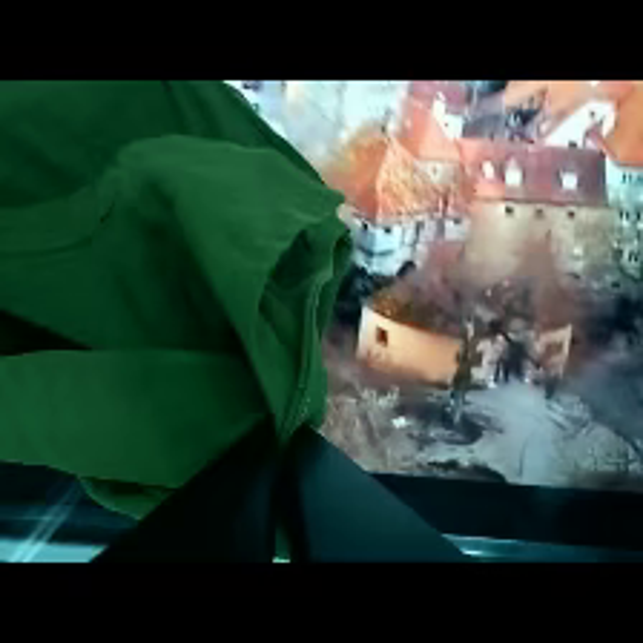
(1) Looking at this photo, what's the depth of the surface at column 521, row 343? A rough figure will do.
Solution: 40 cm
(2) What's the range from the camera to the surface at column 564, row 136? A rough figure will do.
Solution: 39 cm
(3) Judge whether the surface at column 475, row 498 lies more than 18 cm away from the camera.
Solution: yep
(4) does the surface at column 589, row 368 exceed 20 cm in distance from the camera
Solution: yep
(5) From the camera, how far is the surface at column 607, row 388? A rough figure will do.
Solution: 40 cm
